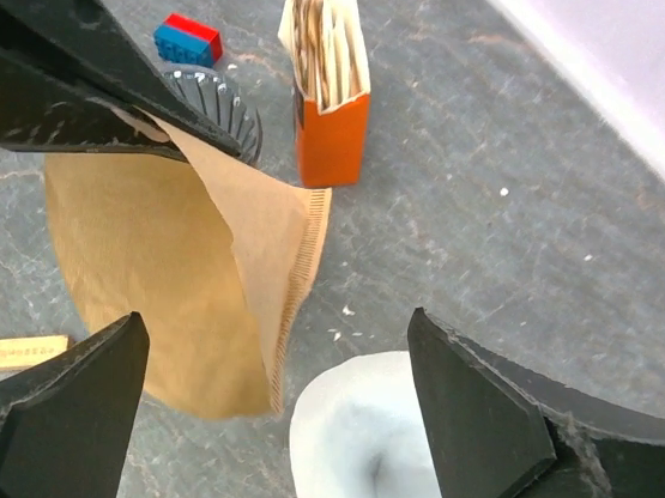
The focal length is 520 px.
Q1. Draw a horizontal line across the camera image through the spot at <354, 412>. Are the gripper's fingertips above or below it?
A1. Above.

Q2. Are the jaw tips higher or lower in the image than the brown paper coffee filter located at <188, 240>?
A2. Lower.

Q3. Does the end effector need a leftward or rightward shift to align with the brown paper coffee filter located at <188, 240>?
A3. left

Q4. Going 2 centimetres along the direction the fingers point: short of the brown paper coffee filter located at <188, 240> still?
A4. Yep.

